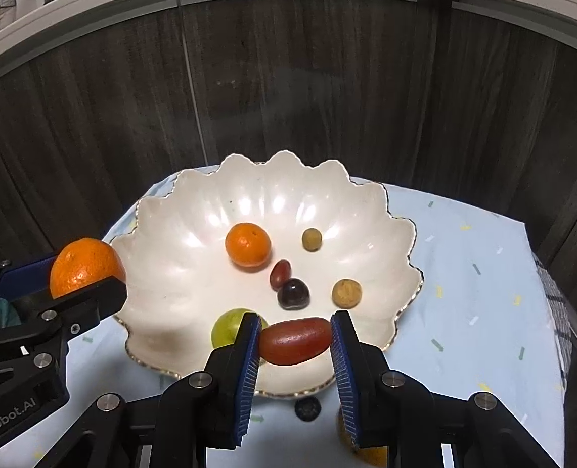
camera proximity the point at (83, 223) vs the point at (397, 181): The point at (83, 223)
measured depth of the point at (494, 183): 425 mm
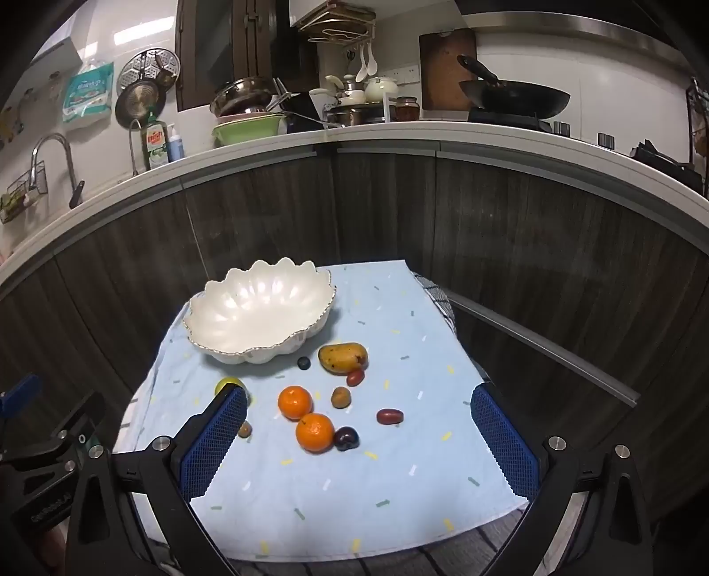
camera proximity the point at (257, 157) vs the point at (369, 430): The point at (369, 430)
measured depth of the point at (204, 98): 784 mm
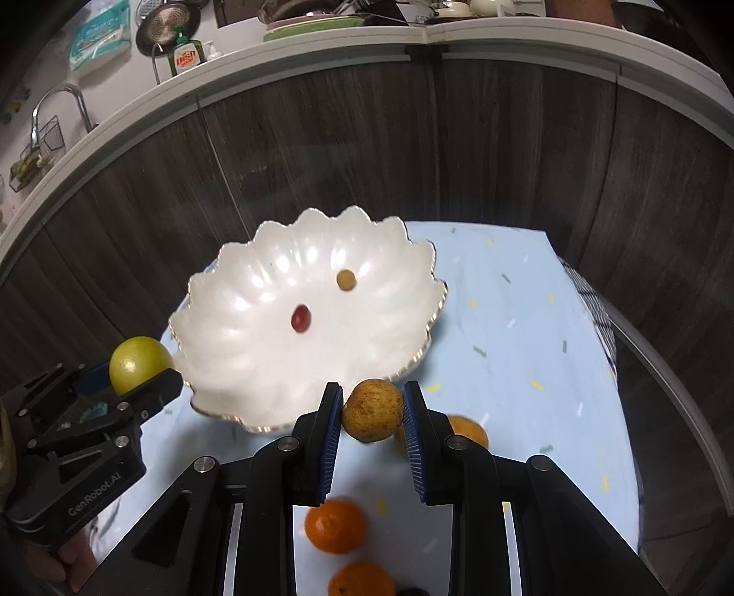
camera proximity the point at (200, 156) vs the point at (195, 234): The point at (200, 156)
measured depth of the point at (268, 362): 277 mm
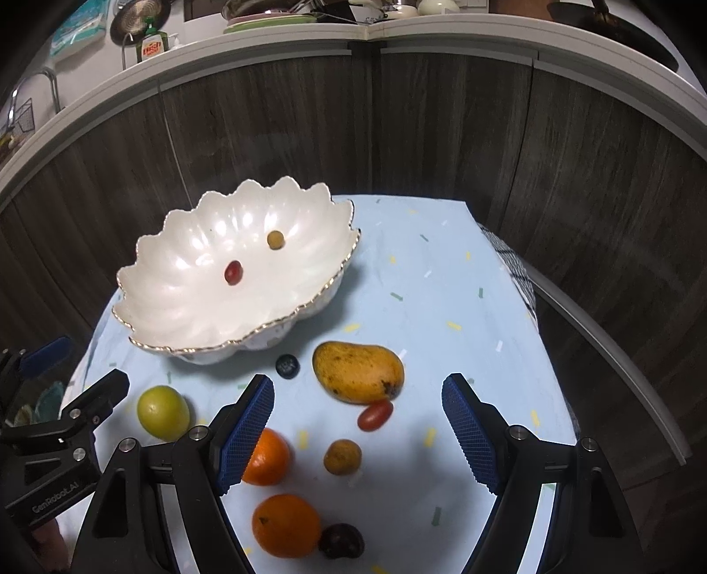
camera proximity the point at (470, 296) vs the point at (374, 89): The point at (470, 296)
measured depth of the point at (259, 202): 347 mm
